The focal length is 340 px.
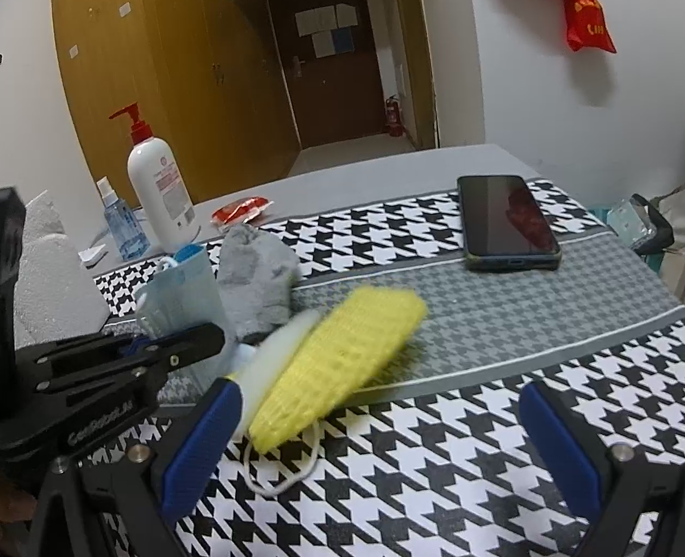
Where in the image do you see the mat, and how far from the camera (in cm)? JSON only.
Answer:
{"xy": [488, 438], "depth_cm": 13.7}

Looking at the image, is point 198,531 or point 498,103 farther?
point 498,103

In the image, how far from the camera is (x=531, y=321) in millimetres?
185

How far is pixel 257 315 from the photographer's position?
231 mm

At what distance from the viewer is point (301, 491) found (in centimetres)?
13.8

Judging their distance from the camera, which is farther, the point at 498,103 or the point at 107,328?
the point at 498,103

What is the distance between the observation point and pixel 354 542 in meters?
0.112

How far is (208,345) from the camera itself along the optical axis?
0.173 meters

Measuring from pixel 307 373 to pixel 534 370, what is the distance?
12.4cm

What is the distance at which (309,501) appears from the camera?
132 mm

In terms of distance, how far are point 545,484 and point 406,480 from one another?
2.58 inches

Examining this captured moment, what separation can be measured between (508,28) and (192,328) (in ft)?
4.415

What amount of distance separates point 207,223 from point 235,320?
0.267m

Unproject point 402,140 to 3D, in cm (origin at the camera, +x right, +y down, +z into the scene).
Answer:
(59.8, -145.2, 325.5)

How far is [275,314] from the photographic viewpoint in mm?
233

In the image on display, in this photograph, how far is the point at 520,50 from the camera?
2.944ft

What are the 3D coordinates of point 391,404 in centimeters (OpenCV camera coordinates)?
(2.5, 6.7, 16.7)

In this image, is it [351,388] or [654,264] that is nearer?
[351,388]

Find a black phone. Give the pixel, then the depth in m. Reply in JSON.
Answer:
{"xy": [507, 223], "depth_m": 0.256}
